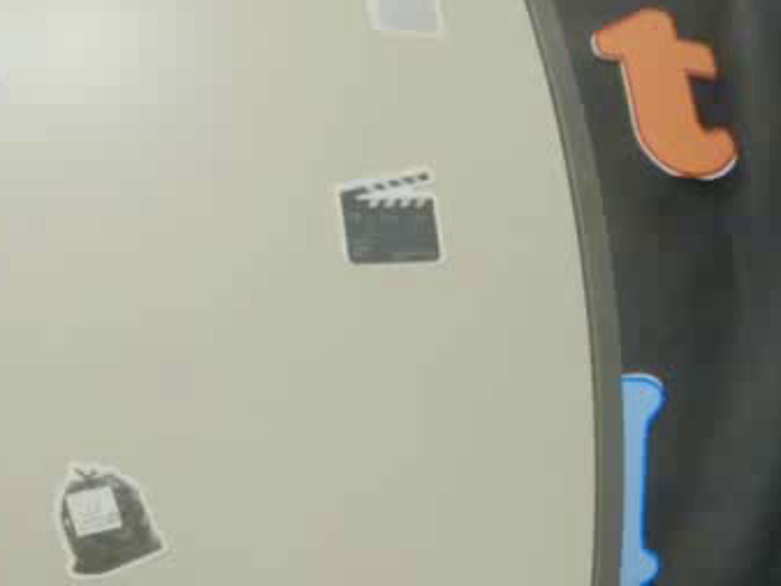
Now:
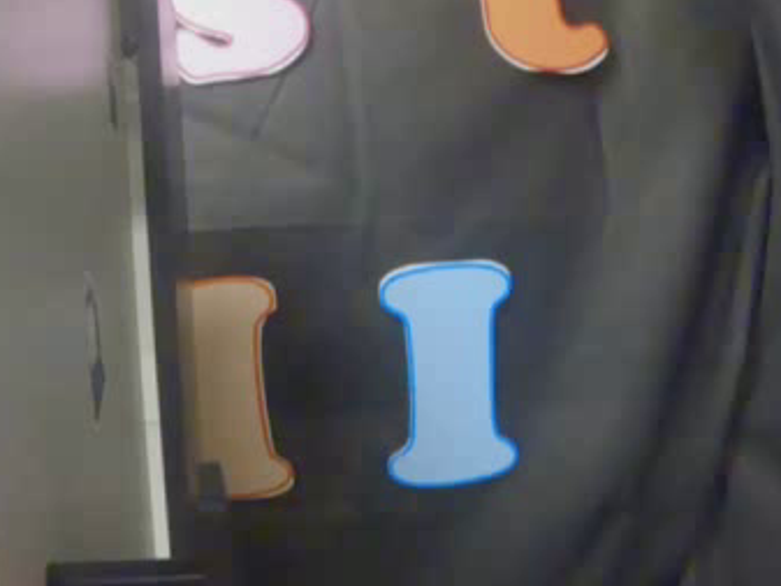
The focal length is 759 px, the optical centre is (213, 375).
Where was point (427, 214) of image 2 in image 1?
hidden
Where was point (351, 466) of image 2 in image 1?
hidden
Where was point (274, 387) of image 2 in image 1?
hidden
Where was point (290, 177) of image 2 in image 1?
hidden
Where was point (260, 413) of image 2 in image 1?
hidden
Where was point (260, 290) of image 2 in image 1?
hidden
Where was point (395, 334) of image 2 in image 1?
hidden
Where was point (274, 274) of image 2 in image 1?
hidden
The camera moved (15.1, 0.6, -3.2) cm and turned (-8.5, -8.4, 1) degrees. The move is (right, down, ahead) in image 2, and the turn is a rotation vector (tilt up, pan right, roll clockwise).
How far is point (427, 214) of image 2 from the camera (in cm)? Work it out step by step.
In image 1: hidden, so can't triangulate
Estimated depth ≈ 90.5 cm
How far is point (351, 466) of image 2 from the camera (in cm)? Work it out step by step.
In image 1: hidden, so can't triangulate
Estimated depth ≈ 99.3 cm
